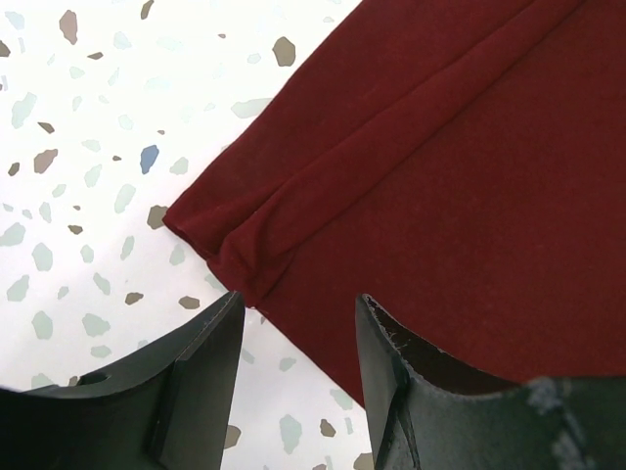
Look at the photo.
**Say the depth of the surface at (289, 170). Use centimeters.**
22.8

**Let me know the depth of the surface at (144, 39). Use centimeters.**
24.4

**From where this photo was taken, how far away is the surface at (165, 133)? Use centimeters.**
24.4

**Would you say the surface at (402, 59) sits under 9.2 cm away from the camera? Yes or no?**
No

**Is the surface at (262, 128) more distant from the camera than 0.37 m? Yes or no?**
No

